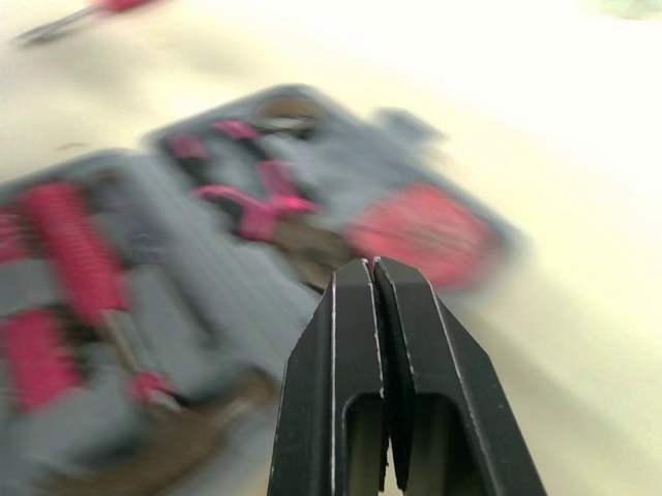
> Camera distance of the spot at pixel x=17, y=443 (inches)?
The spot at pixel x=17, y=443 sits 5.3 in from the camera.
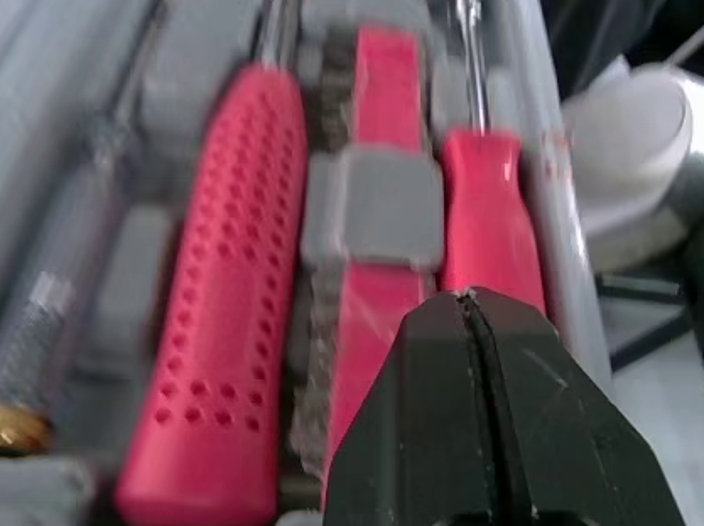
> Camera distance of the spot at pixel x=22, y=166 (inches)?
The spot at pixel x=22, y=166 sits 4.9 in from the camera.
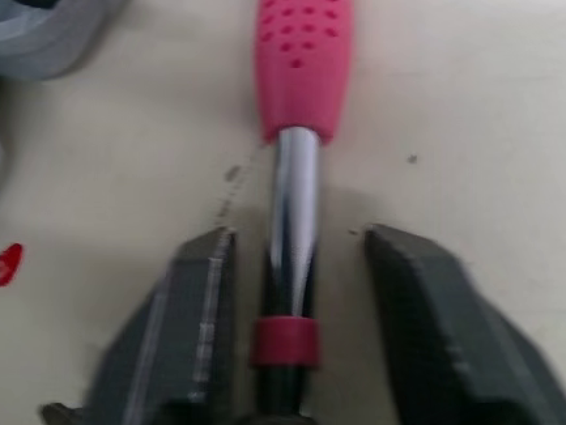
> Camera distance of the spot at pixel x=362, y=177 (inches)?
The spot at pixel x=362, y=177 sits 4.2 in from the camera.
